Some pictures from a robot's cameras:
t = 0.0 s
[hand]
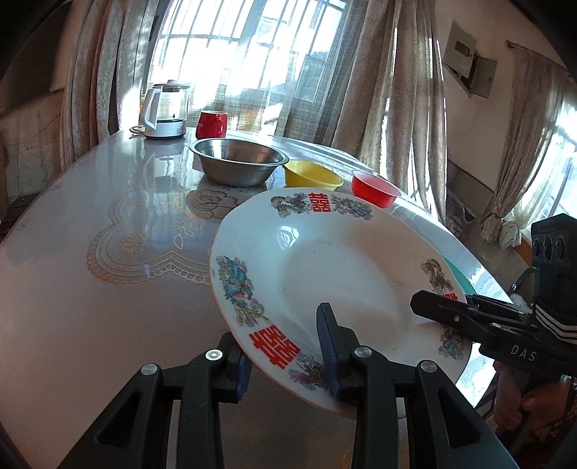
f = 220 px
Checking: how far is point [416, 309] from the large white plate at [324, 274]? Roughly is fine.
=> 3 inches
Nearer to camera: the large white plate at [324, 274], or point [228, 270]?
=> point [228, 270]
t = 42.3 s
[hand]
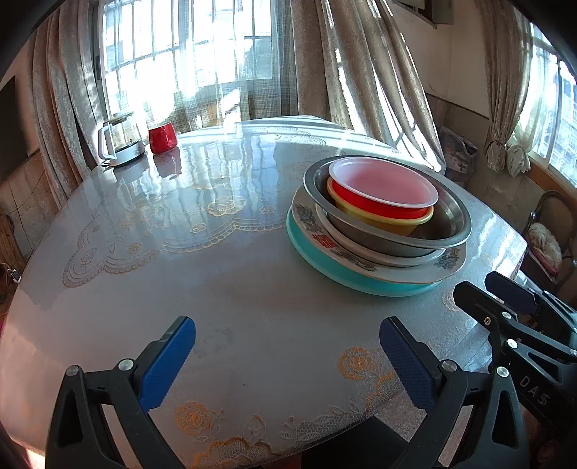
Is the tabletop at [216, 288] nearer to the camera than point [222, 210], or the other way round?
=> the tabletop at [216, 288]
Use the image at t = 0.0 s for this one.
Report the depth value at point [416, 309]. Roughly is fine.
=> 5 inches
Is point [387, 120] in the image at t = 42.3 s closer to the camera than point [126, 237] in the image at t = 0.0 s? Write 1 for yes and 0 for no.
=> 0
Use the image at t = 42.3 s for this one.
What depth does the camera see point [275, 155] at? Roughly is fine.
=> 18 inches
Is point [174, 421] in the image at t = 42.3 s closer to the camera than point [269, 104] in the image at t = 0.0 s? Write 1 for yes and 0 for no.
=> 1
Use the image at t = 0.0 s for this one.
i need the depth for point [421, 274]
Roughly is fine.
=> 7 inches
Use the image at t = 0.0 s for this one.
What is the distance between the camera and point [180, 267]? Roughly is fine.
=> 7 inches
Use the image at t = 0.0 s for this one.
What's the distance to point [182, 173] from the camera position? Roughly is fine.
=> 14 inches
